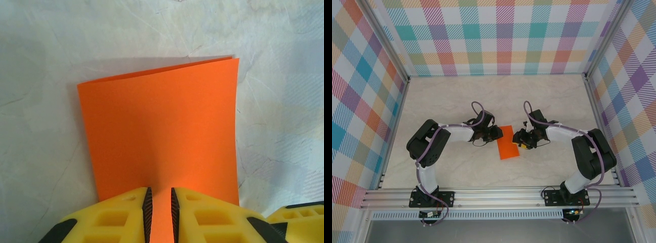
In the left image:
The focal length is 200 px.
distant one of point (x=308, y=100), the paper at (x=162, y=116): point (x=308, y=100)
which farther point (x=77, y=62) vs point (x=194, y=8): point (x=194, y=8)
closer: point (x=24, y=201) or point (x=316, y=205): point (x=24, y=201)
